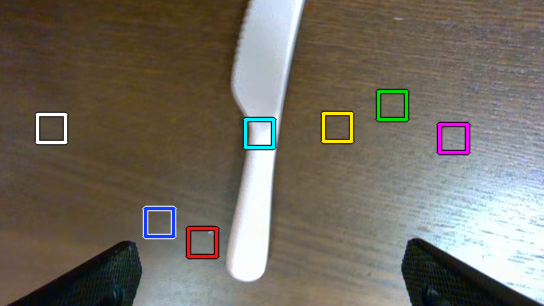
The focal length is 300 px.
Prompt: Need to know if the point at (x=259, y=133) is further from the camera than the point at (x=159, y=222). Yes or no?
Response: no

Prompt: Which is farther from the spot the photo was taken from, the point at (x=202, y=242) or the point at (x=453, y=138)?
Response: the point at (x=202, y=242)

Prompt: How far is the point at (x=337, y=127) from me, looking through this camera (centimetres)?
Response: 13.2 centimeters

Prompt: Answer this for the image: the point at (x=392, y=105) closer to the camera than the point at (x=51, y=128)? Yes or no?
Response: yes

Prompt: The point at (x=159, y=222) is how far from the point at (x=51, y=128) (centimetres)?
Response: 7.3 centimeters

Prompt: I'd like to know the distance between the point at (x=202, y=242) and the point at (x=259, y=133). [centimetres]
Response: 7.8 centimeters

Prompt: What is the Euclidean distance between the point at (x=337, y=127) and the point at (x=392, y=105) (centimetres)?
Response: 2.5 centimeters

